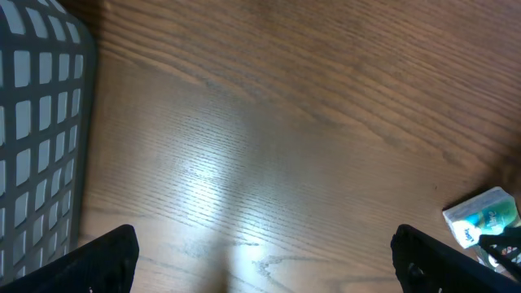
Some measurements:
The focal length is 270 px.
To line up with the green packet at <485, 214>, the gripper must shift right.
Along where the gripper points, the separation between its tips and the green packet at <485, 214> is 186 millimetres.
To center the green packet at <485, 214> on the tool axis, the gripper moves 279 millimetres right and 146 millimetres down.
